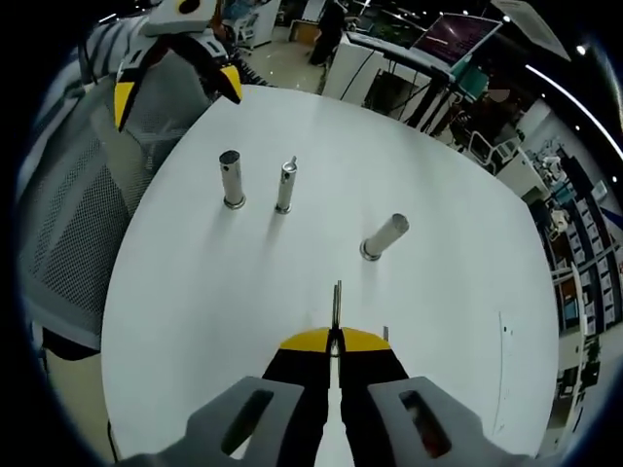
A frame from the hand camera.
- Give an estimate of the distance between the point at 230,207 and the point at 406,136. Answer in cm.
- My estimate is 39.6 cm.
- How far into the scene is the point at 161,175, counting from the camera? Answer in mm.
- The point at 161,175 sits about 201 mm away.
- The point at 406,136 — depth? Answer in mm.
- Around 400 mm.
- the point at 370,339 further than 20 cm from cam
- Nope.
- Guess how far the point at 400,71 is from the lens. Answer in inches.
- Roughly 48.3 in.
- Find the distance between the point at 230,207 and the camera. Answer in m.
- That's 0.208 m.
